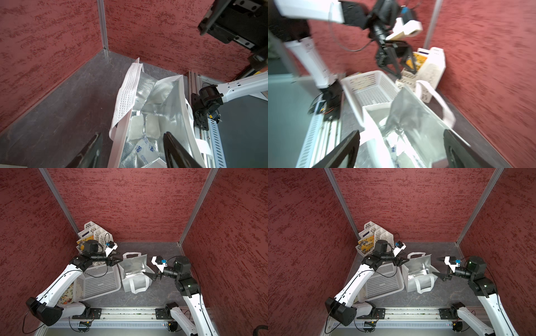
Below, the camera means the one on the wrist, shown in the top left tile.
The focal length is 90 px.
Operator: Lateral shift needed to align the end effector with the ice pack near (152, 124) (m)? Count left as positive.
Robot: -0.083
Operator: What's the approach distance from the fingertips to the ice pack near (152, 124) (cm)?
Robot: 22.2
